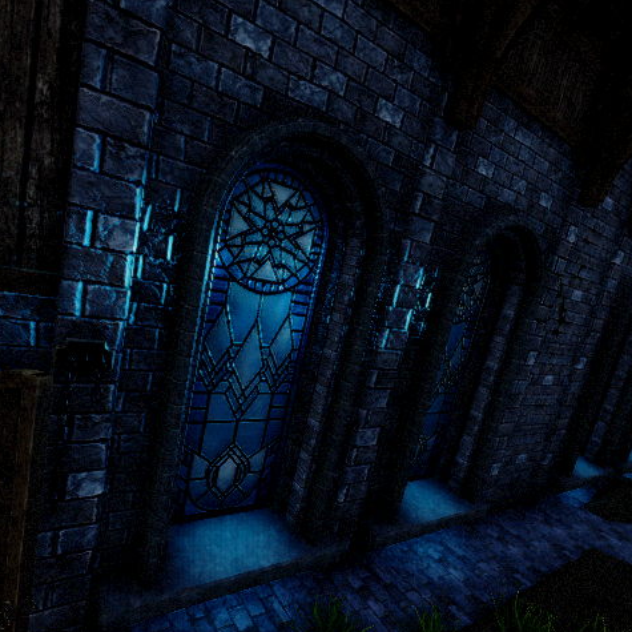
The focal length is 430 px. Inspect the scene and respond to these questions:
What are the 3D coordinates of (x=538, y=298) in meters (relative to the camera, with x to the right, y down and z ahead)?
(3.10, -0.22, 5.84)

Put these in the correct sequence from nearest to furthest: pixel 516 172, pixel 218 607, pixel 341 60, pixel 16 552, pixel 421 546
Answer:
1. pixel 16 552
2. pixel 341 60
3. pixel 218 607
4. pixel 516 172
5. pixel 421 546

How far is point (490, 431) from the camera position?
6.13 meters

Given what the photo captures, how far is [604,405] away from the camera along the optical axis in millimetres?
9127

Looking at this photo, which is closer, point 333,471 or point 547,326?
point 333,471

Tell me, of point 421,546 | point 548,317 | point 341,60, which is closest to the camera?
point 341,60

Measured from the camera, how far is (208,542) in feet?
13.9

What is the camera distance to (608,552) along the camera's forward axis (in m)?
6.76

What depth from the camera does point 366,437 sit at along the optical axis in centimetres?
491

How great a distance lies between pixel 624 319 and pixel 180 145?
8182mm

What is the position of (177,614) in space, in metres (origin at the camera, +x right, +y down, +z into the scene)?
(-1.37, 2.97, 4.06)

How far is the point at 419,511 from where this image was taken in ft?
18.7

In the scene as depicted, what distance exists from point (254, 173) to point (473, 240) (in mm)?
2592

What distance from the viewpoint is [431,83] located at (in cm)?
434

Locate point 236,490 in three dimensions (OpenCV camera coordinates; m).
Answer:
(-0.89, 1.96, 4.65)

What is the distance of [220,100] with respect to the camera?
3324 millimetres

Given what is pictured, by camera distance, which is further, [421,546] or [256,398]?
[421,546]

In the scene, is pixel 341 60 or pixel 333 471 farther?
pixel 333 471

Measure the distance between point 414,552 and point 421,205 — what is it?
469 cm

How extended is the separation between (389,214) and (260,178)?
1336 mm

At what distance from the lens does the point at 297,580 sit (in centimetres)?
480

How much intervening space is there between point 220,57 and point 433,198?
2.44 m

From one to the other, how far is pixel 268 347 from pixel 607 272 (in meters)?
6.41
